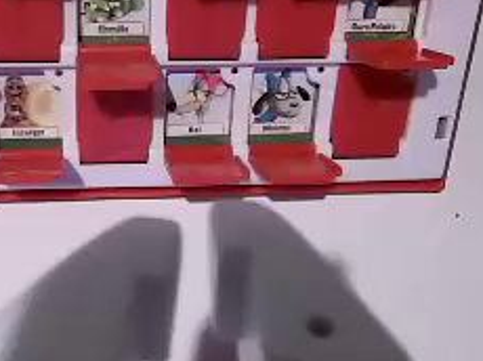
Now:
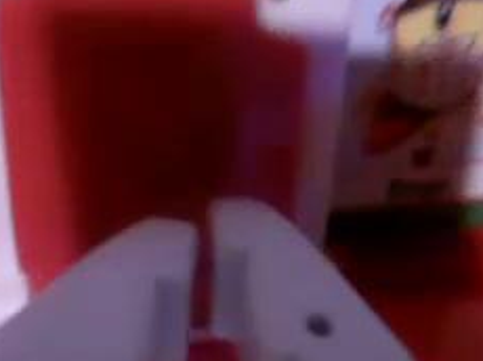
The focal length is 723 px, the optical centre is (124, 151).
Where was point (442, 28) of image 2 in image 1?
out of view
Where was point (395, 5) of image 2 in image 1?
out of view
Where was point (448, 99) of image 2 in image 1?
out of view
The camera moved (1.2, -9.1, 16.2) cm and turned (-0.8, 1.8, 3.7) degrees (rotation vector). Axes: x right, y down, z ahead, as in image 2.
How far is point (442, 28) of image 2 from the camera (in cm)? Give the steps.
Match in image 1: out of view, so can't triangulate
Depth ≈ 7.3 cm
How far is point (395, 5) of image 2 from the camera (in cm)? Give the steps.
Match in image 1: out of view, so can't triangulate
Depth ≈ 7.1 cm
